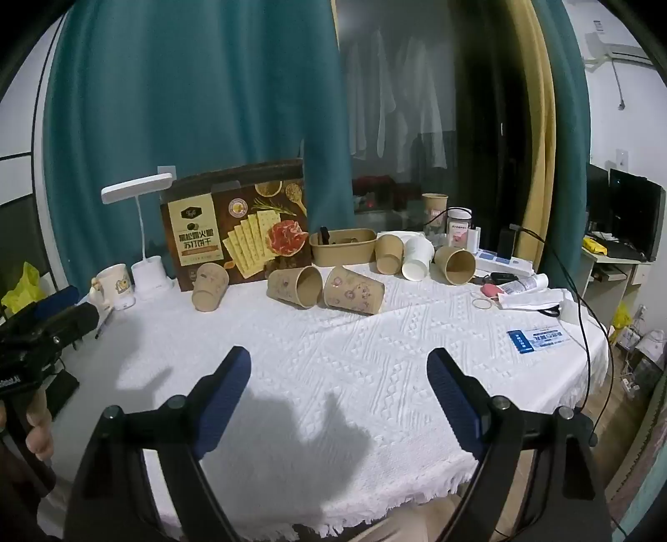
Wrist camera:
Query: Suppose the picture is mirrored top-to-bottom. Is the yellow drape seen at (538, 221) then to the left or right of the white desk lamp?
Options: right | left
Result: right
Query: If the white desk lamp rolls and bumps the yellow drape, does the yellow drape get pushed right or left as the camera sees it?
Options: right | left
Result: right
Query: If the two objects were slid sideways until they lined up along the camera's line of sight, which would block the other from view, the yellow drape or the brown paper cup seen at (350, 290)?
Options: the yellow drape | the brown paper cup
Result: the brown paper cup
